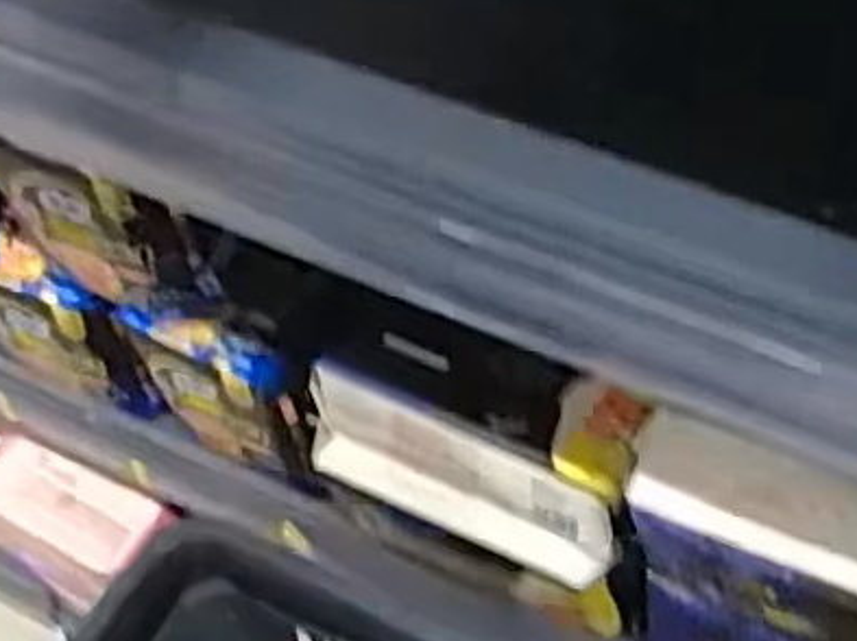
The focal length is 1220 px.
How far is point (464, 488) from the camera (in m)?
0.590
